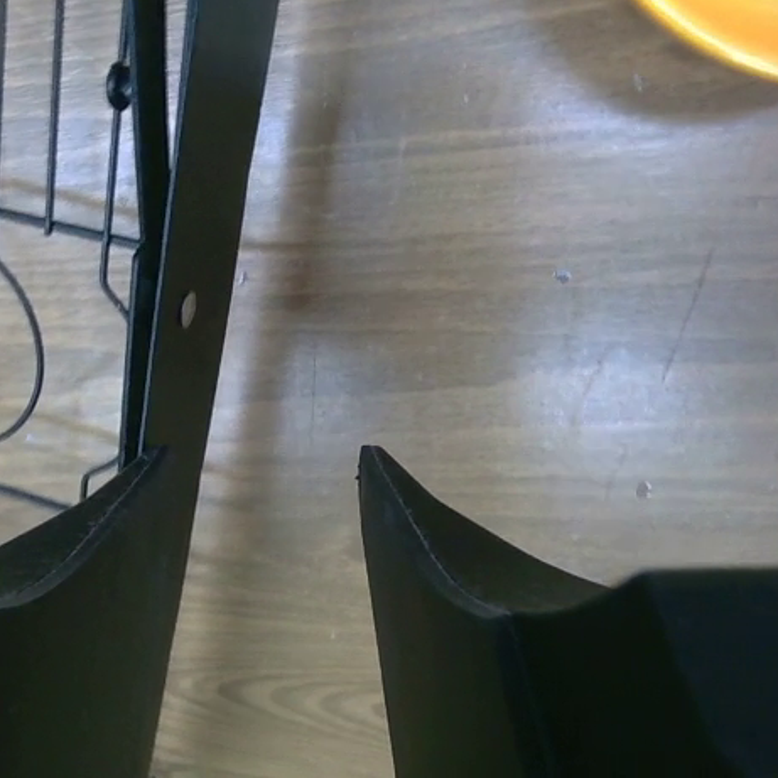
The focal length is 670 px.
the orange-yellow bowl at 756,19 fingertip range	0.124m.
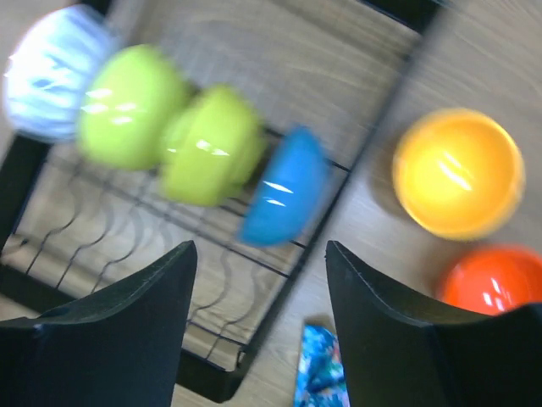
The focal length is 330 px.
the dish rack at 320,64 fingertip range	0.261m.
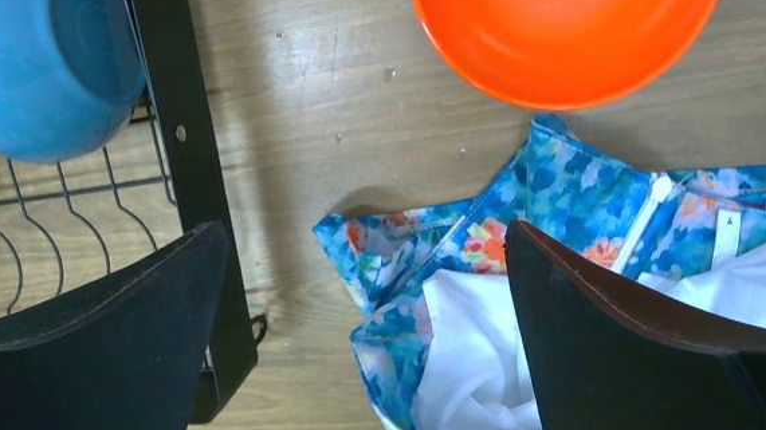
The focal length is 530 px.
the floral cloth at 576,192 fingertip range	0.131m.
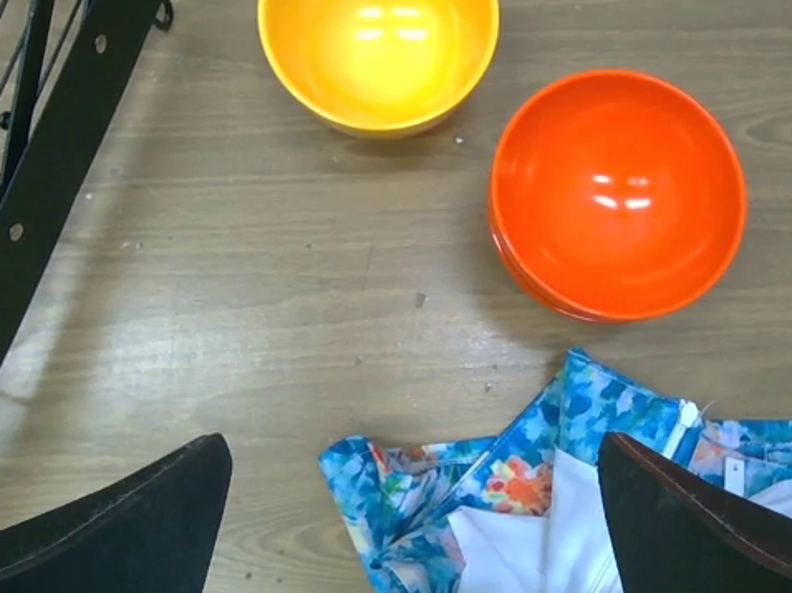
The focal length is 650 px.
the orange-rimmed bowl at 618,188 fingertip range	0.208m.
